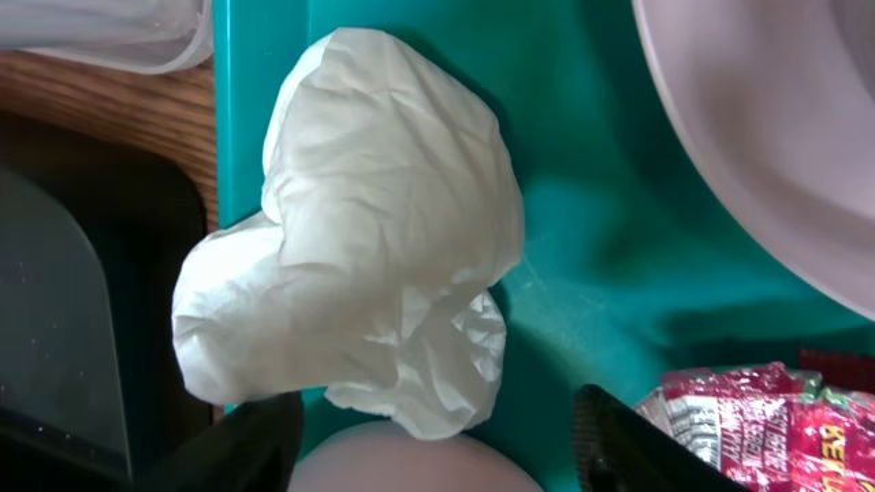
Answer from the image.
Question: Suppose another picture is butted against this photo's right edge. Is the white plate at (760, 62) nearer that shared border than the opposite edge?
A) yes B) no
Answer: A

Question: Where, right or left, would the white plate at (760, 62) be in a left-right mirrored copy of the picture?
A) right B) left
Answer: B

